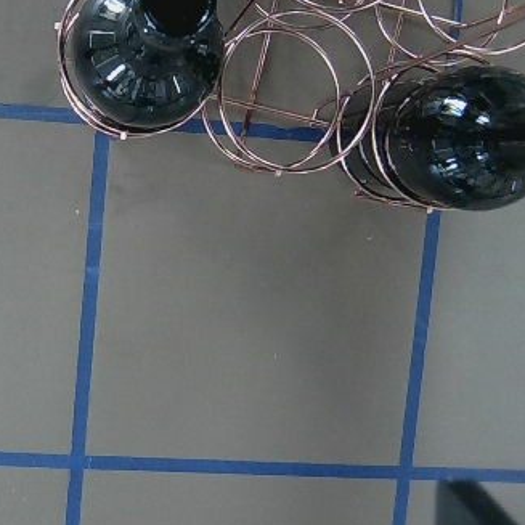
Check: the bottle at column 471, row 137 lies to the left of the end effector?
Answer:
no
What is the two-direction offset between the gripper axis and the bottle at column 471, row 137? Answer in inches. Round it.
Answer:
right 5 / up 3
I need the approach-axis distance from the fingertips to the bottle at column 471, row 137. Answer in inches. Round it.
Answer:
8
